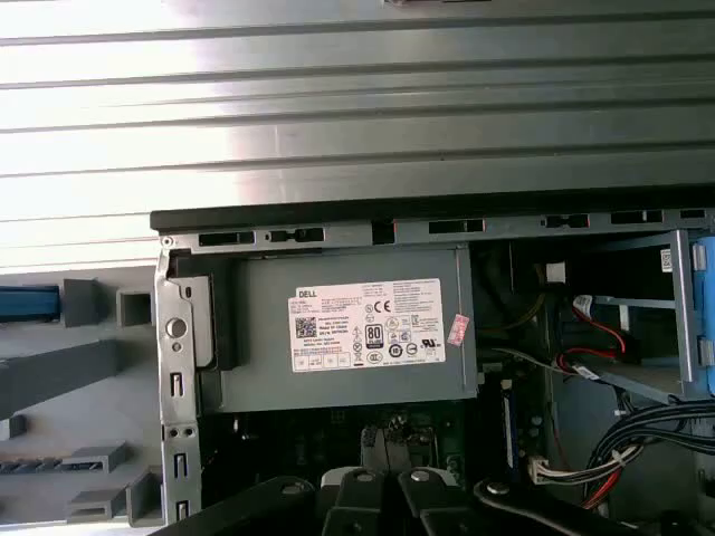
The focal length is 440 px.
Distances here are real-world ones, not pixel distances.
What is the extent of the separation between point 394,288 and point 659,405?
0.222 m

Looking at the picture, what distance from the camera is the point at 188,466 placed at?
8.08 inches

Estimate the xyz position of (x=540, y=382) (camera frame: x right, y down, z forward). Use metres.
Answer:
(0.152, 0.091, 0.367)

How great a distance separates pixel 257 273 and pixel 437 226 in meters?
0.092

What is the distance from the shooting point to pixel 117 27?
0.381 m

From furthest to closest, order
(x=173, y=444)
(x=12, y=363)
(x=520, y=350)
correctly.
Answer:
(x=520, y=350)
(x=12, y=363)
(x=173, y=444)

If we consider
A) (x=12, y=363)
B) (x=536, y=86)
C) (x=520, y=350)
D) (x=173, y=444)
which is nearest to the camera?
(x=173, y=444)

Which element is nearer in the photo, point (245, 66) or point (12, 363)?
point (12, 363)

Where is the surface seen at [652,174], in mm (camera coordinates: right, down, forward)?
(261, -87, 386)

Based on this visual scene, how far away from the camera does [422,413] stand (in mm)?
360

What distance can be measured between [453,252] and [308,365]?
9.2 centimetres

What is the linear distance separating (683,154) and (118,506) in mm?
564

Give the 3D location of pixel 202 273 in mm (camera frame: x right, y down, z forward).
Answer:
(-74, 0, 211)

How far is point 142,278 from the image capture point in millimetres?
373

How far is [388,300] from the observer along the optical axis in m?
0.223

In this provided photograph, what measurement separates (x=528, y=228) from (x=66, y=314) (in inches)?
13.02

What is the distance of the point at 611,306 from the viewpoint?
0.319 metres

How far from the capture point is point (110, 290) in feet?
1.218

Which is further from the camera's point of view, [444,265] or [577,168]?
[577,168]

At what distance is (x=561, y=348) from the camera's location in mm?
331

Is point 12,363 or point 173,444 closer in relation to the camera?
point 173,444

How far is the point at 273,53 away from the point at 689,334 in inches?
14.44

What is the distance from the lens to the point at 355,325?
8.74 inches
